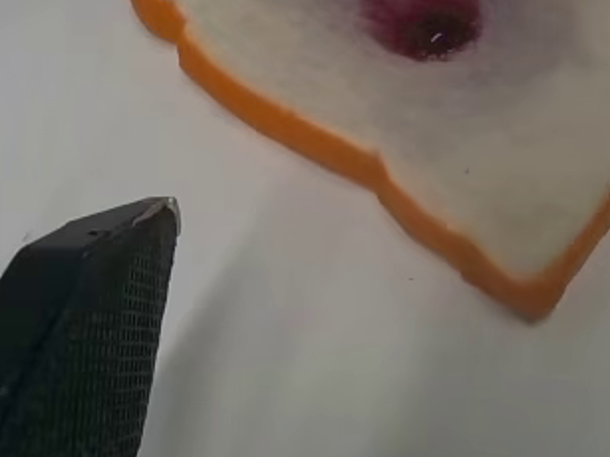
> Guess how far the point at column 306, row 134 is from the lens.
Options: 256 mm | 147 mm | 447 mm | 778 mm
147 mm
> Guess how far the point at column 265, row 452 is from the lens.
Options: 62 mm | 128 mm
128 mm
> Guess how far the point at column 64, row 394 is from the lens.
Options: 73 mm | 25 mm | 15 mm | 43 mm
73 mm
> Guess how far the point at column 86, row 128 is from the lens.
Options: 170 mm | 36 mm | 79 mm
170 mm
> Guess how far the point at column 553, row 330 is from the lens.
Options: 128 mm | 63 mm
128 mm
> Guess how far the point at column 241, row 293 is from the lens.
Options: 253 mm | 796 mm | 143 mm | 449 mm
143 mm
